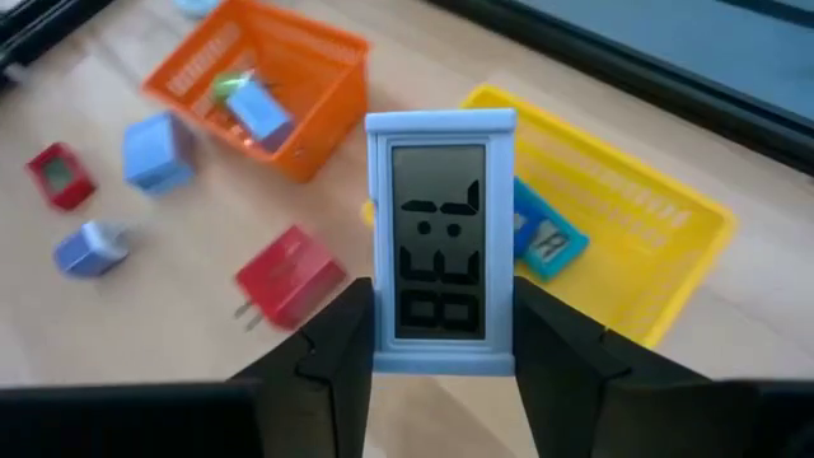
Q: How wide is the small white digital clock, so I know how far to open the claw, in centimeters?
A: About 3.2 cm across.
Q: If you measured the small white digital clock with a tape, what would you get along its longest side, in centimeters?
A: It comes to about 6.0 cm.
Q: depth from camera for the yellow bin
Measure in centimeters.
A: Estimated at 22.8 cm.
